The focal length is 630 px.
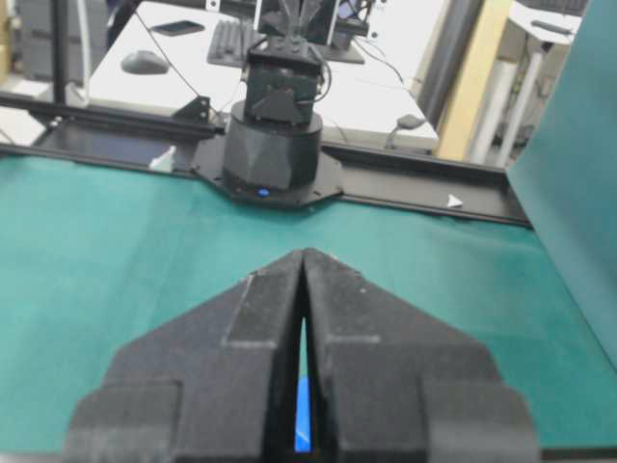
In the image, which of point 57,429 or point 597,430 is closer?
point 57,429

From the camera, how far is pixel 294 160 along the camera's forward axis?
751 millimetres

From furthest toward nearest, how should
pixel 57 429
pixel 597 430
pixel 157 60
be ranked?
pixel 157 60
pixel 597 430
pixel 57 429

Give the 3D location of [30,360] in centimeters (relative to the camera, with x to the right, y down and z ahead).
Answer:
(-21.0, 9.2, 47.9)

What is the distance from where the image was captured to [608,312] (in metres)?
0.639

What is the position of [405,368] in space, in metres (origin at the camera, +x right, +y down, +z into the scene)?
(0.013, 0.017, 0.082)

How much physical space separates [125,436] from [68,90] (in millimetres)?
977

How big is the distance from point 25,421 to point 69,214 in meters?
0.280

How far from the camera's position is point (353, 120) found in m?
1.107

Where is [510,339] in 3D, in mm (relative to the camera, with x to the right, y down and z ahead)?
(203, 97, 617)

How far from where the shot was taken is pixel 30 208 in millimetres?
656

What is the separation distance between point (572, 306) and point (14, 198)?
0.616 metres

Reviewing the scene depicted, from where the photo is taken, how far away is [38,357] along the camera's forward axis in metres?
0.483

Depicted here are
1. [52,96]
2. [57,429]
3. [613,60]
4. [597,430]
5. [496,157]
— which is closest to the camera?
[57,429]

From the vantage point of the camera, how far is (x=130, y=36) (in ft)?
4.201

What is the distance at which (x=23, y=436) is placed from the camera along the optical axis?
42.1 centimetres

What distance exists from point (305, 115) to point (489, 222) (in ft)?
0.948

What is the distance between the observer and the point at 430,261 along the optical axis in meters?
0.714

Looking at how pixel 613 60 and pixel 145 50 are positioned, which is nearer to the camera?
pixel 613 60

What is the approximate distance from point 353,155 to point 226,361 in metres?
0.851

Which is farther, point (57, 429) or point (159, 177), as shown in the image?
point (159, 177)

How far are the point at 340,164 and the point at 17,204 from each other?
1.347 ft

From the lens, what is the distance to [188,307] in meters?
0.565
